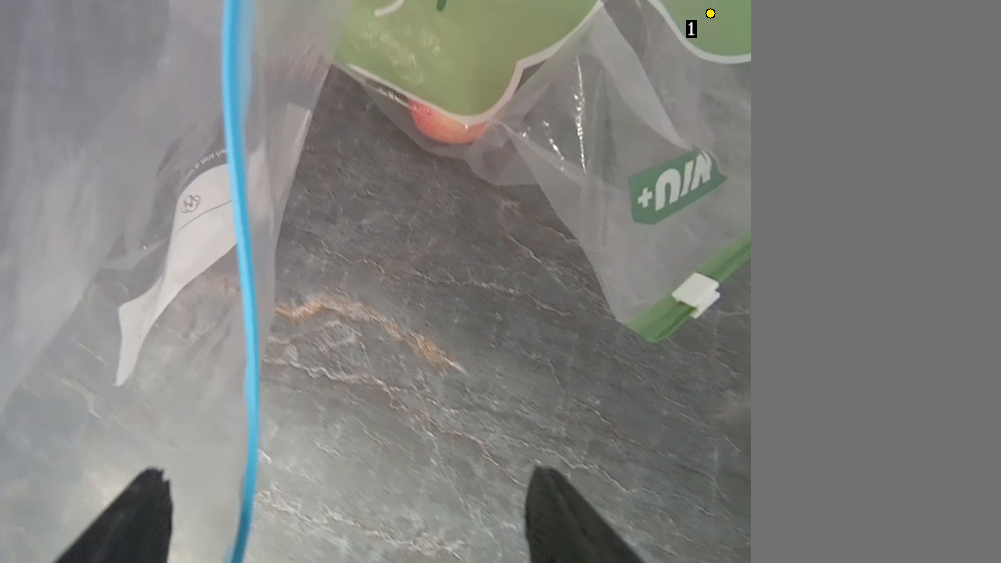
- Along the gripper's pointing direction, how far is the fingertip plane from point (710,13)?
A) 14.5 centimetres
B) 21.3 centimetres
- B
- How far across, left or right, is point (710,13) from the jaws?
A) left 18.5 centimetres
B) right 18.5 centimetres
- B
